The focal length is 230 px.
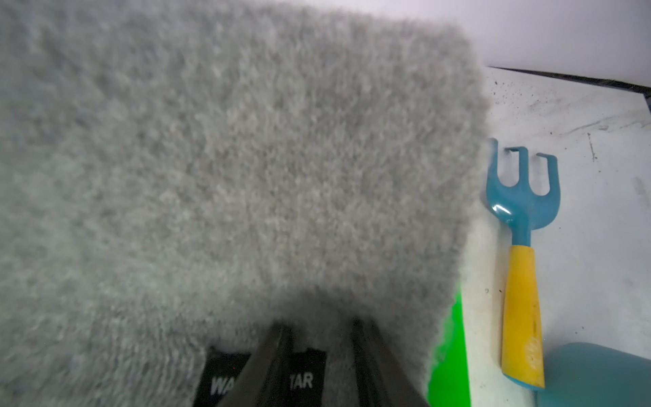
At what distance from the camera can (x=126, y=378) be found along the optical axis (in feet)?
0.275

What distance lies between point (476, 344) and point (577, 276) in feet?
0.428

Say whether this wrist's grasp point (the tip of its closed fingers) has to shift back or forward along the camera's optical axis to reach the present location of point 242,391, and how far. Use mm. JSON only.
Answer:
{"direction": "back", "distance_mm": 35}

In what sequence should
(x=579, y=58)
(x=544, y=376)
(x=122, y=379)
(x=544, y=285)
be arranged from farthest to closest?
(x=579, y=58) → (x=544, y=285) → (x=544, y=376) → (x=122, y=379)

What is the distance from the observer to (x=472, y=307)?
0.203 m

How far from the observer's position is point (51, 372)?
3.25 inches

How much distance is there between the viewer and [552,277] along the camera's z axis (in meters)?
0.220

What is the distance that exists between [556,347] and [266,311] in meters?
0.266

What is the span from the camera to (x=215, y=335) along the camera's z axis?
88mm

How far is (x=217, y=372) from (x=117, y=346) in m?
0.040

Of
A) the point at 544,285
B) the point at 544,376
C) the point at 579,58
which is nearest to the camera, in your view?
the point at 544,376

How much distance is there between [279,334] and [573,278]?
0.977 feet

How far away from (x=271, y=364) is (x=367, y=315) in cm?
4.0

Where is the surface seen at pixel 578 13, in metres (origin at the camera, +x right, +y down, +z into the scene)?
(0.283, -0.192, 0.250)

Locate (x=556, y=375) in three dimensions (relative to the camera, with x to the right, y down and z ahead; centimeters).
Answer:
(18.3, 12.7, 17.7)

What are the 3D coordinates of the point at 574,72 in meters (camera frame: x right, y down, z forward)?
(0.337, -0.159, 0.303)

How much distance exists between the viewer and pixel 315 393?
80 mm

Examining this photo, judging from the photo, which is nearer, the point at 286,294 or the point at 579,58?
the point at 286,294

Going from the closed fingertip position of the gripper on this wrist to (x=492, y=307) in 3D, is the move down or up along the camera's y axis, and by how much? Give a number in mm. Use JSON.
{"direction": "down", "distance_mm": 39}

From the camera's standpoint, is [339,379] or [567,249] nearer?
[339,379]

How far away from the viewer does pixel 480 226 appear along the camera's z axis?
8.90 inches

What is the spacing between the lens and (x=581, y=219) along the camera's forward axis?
9.53 inches

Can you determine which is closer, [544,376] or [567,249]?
[544,376]

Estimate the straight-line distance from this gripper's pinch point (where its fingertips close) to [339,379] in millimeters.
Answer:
16

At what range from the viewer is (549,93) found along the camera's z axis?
287 millimetres

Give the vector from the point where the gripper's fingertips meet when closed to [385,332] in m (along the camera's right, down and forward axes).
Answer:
(0.025, -0.001, -0.004)
